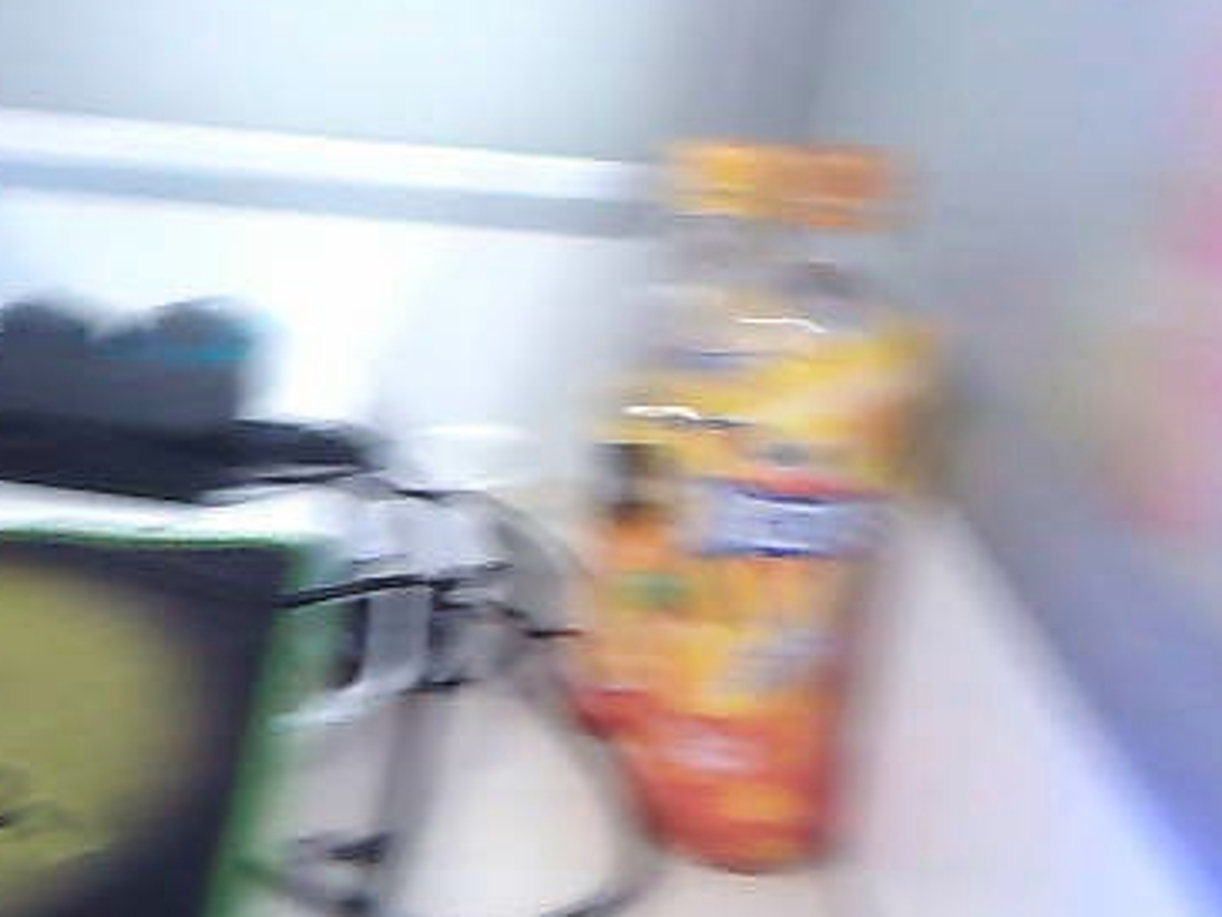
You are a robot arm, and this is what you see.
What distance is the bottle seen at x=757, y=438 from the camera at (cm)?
45.2 cm.
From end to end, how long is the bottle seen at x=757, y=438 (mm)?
It comes to about 228 mm.
